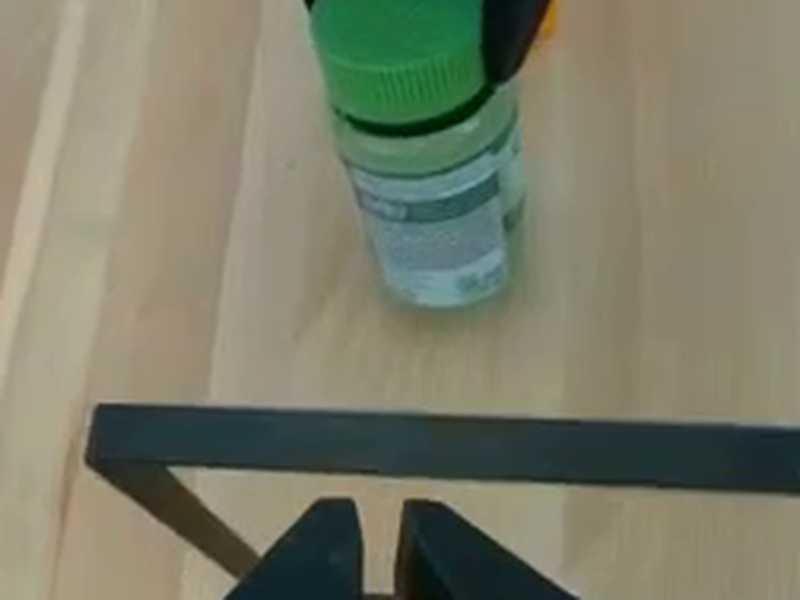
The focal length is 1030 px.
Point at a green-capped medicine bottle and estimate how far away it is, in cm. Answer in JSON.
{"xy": [426, 134], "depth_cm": 24.6}
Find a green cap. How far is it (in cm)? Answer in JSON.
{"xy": [398, 1], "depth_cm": 23.9}
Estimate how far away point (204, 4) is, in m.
0.455
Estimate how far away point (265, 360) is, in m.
0.382
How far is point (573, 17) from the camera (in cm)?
35.9
